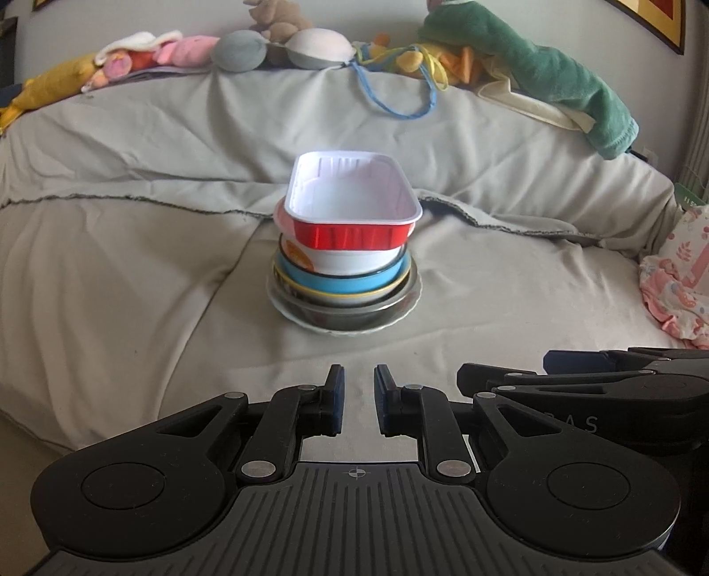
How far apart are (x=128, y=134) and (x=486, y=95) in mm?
859

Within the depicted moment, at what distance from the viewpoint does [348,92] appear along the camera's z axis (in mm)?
595

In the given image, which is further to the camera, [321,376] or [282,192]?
[282,192]

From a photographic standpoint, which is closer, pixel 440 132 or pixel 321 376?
pixel 321 376

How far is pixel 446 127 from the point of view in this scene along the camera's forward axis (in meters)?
0.618

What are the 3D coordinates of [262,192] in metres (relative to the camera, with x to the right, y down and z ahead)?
(-0.189, -0.216, 0.644)

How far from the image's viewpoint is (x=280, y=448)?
0.069m

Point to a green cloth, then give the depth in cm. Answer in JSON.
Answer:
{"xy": [553, 84], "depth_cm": 49.0}

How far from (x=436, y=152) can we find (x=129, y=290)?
63.3 centimetres

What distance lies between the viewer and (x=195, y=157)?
672 mm

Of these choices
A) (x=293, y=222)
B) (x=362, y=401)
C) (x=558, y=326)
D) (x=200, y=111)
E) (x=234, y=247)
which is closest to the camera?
(x=293, y=222)

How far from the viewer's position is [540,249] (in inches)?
23.85

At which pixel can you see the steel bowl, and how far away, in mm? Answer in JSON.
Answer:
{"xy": [346, 310], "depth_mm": 346}

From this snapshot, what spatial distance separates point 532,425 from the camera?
7.7 centimetres

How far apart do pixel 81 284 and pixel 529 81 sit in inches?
35.91

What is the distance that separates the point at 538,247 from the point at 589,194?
27.0cm

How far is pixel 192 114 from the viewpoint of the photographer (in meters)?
0.616

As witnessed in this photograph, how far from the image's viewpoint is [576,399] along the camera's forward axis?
0.103 m

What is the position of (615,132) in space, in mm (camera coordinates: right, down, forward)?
(590, -372, 509)
